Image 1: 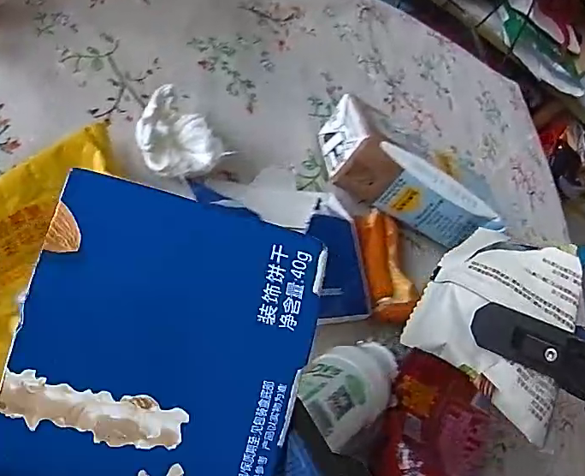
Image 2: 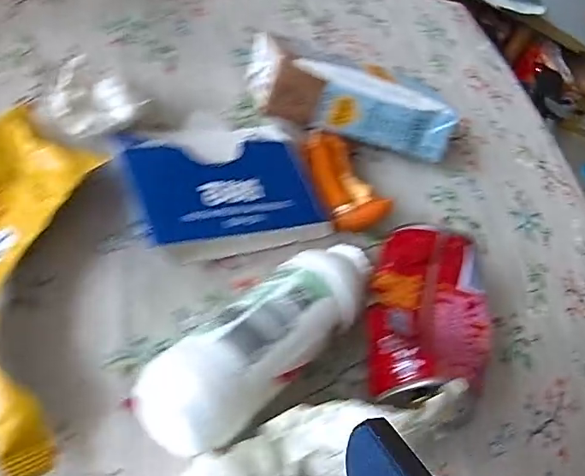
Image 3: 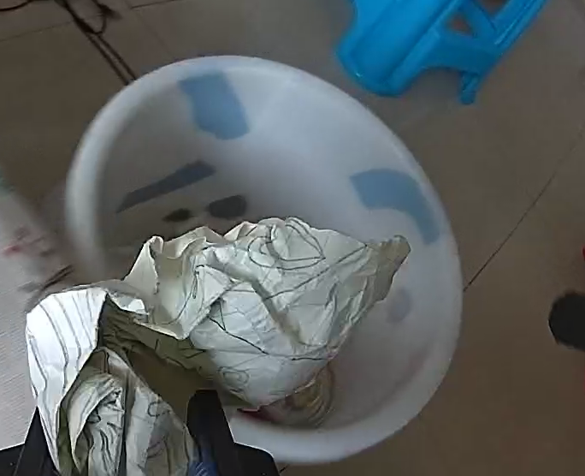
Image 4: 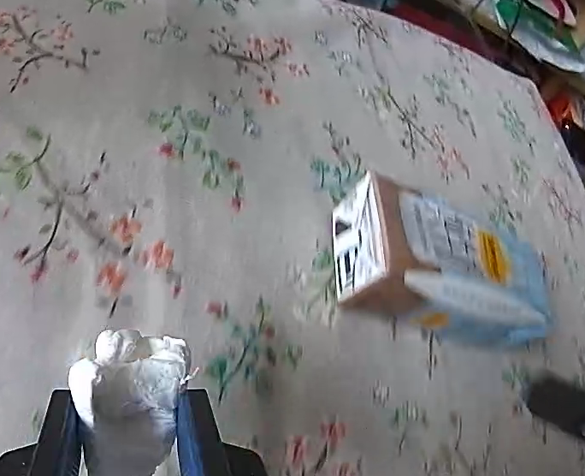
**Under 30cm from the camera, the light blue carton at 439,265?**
yes

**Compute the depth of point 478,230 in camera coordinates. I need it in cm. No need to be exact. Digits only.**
24

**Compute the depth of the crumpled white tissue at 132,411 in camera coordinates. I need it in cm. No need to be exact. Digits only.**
11

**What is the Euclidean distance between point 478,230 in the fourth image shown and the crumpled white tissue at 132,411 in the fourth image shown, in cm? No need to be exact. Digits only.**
18

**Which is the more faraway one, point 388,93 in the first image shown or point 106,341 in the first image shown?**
point 388,93 in the first image shown

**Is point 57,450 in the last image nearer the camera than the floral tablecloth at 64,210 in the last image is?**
yes

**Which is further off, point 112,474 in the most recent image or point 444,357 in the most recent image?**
point 444,357 in the most recent image

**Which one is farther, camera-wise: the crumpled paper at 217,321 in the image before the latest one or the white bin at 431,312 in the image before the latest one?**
white bin

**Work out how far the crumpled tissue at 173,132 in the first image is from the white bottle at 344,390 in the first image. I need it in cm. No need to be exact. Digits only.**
13

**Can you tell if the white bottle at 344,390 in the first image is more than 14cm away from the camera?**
yes

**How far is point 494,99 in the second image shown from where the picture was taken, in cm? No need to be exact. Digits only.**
44

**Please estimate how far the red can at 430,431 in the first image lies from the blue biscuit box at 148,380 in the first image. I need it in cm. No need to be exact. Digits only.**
18

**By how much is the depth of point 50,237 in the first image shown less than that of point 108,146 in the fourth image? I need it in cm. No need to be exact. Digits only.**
10

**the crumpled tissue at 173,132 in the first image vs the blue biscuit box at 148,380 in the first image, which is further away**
crumpled tissue

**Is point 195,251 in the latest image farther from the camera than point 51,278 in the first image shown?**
yes

